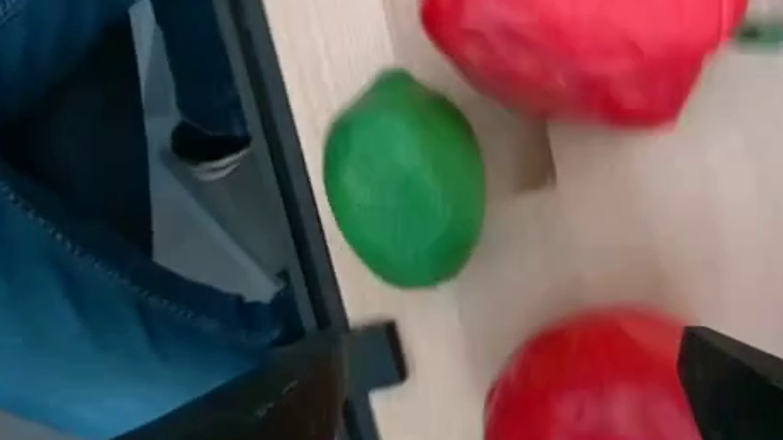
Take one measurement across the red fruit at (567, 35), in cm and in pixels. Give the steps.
True span ~ 7.1 cm
Edge pixels: (430, 35), (729, 35)
Span in pixels = 729 - 430 = 299 px
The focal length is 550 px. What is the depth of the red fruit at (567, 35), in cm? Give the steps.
Depth = focal length * true span / span in pixels = 550 * 7.1 / 299 = 13.1 cm
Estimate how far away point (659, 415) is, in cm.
14.0
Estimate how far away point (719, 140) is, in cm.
17.7
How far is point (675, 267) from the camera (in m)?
0.19
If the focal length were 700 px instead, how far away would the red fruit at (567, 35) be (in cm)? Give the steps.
Depth = focal length * true span / span in pixels = 700 * 7.1 / 299 = 16.6 cm
